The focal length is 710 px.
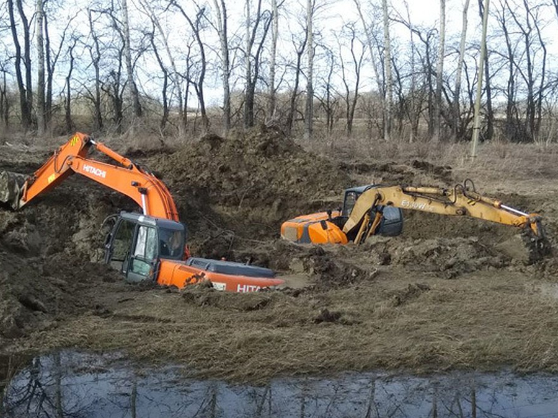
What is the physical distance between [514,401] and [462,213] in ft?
18.4

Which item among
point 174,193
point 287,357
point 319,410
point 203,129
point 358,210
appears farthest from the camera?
point 203,129

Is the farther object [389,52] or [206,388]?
[389,52]

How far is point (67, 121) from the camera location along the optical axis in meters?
34.1

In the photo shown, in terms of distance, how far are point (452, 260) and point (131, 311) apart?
5.13 meters

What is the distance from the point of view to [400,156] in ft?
75.6

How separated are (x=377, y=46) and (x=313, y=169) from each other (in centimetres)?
1983

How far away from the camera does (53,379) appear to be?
675 cm

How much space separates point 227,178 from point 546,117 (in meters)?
25.9

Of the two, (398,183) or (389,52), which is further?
(389,52)

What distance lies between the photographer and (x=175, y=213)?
36.0 feet

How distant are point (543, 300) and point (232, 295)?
3972 mm

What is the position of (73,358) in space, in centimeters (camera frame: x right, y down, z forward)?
(-206, 150, 727)

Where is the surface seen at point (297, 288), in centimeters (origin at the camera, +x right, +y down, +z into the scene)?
(26, 111, 996)

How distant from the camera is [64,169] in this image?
12.8m

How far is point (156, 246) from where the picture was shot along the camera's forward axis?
994 centimetres

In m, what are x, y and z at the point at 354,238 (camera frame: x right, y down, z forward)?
(1.42, 0.56, 13.42)

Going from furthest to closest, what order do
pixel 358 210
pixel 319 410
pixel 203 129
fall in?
pixel 203 129, pixel 358 210, pixel 319 410

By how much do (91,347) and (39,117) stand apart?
19.2 meters

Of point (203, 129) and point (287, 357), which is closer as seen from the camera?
point (287, 357)

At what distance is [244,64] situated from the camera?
3466cm

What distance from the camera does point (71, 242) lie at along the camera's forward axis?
45.1 feet

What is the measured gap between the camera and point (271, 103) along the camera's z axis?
2944 centimetres
